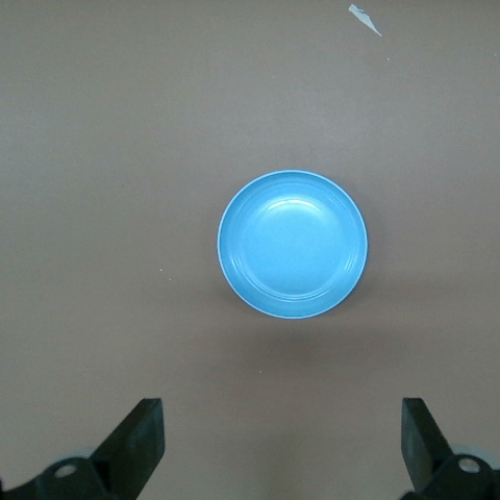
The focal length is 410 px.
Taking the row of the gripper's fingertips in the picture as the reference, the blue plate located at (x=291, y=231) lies above it.
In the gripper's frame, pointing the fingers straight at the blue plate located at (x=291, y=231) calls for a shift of 0.02 m to the left and 0.06 m up.
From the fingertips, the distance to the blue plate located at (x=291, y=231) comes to 0.39 m.
